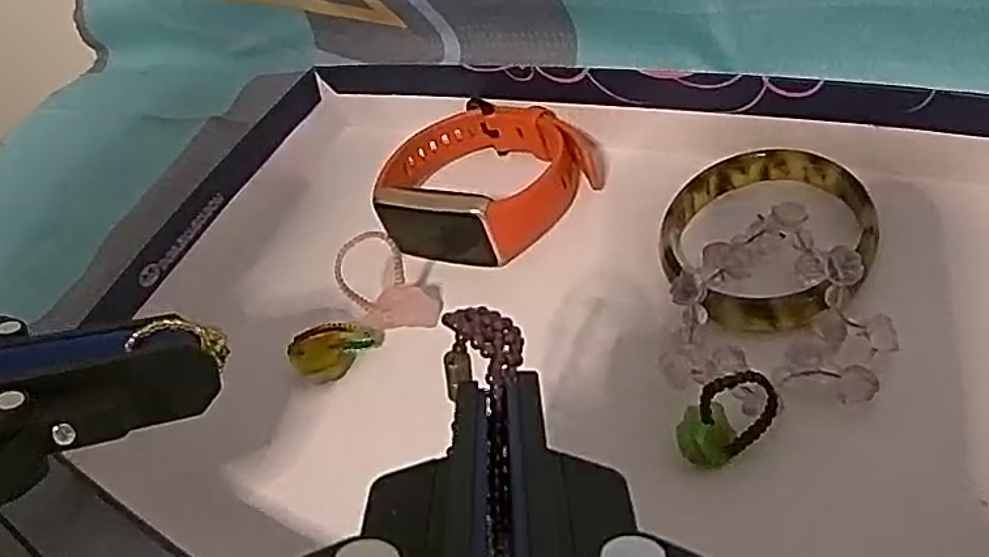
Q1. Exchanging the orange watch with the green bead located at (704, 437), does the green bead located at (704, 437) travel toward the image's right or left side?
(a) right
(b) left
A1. b

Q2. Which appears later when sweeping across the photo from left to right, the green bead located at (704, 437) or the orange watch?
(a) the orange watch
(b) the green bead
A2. b

